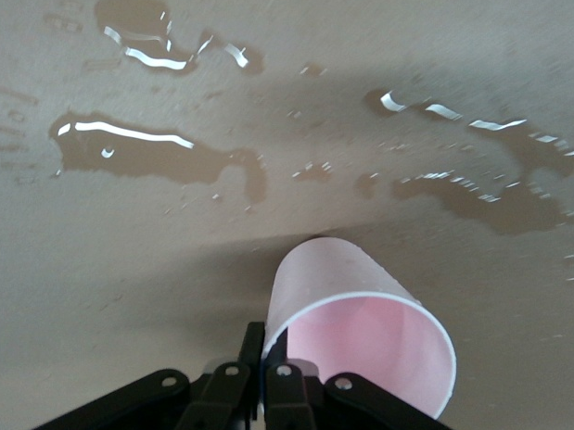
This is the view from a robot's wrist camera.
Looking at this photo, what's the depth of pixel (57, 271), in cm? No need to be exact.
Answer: around 21 cm
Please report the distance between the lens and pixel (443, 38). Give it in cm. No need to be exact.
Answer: around 18 cm
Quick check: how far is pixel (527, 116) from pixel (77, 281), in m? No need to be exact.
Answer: around 0.28 m
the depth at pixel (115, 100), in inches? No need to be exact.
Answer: around 7 in
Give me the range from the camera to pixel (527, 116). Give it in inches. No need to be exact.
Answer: around 8 in
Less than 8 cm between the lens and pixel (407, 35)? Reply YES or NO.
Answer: NO
